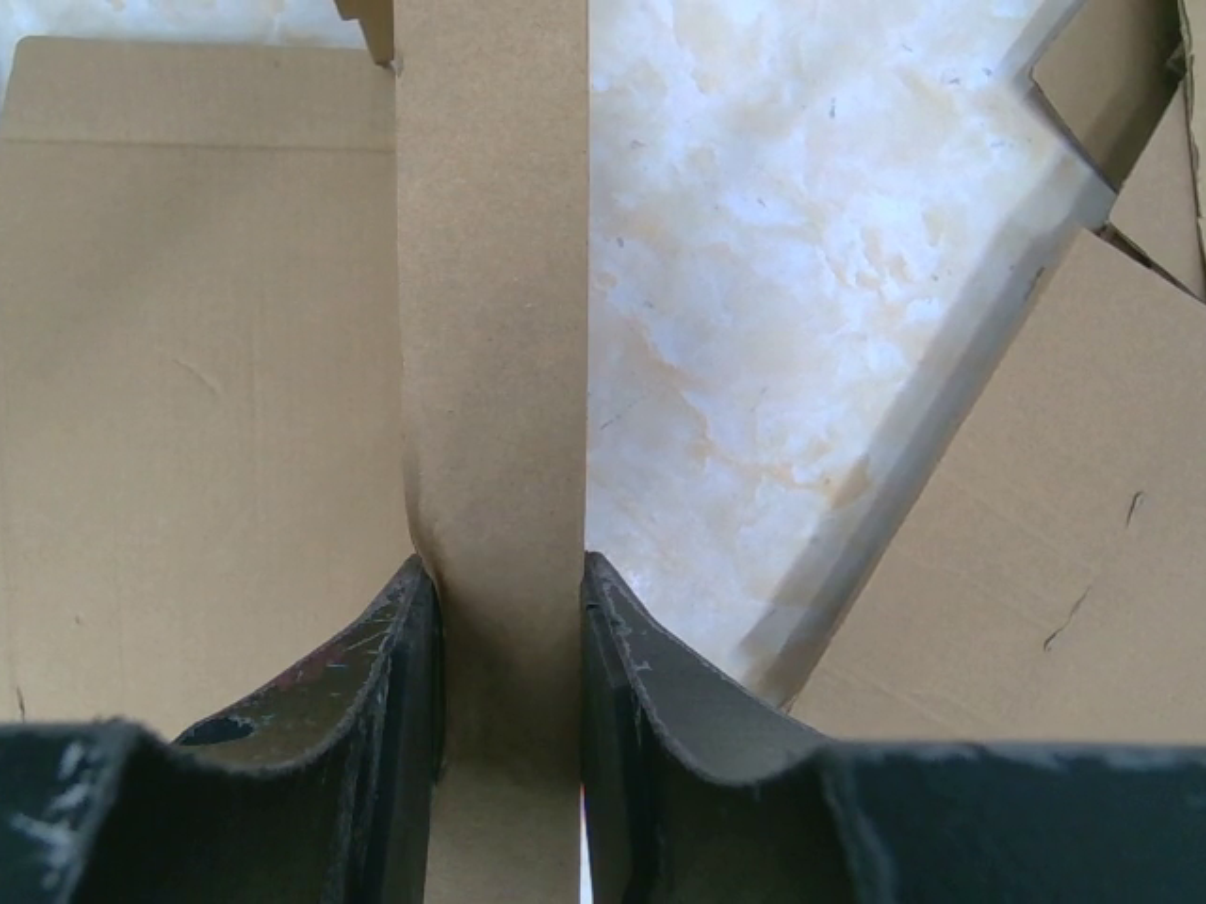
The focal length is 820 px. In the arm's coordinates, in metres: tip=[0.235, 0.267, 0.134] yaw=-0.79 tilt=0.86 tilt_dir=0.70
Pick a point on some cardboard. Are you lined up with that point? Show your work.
Cardboard: pixel (1101, 74)
Where the gripper would land if lowered vertically: (512, 569)
Error right in the picture ~ 0.201 m
Error up in the picture ~ 0.146 m
Picture right, in the arm's axes = (cos(yaw), sin(yaw)) = (cos(-0.79), sin(-0.79)) = (0.704, -0.710)
Picture up, in the arm's axes = (-sin(yaw), cos(yaw)) = (0.710, 0.704)
Move = error right * picture right + error up * picture up = 0.201 * (0.704, -0.710) + 0.146 * (0.710, 0.704) = (0.245, -0.040) m
New position = tip + move = (0.235, 0.267) + (0.245, -0.040) = (0.480, 0.227) m
Length of the move = sqrt(0.245**2 + (-0.040)**2) = 0.248 m
Lined up (within 0.02 m)? 0.248 >= 0.02, so no
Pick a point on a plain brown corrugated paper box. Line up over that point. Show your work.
Plain brown corrugated paper box: pixel (213, 283)
Where the gripper would land if lowered vertically: (512, 569)
Error right in the picture ~ -0.084 m
Error up in the picture ~ 0.072 m
Picture right, in the arm's axes = (cos(yaw), sin(yaw)) = (cos(-0.79), sin(-0.79)) = (0.704, -0.710)
Picture up, in the arm's axes = (-sin(yaw), cos(yaw)) = (0.710, 0.704)
Move = error right * picture right + error up * picture up = -0.084 * (0.704, -0.710) + 0.072 * (0.710, 0.704) = (-0.008, 0.110) m
New position = tip + move = (0.235, 0.267) + (-0.008, 0.110) = (0.227, 0.377) m
Length of the move = sqrt((-0.008)**2 + 0.110**2) = 0.110 m
Already lined up (within 0.02 m)? 0.110 >= 0.02, so no
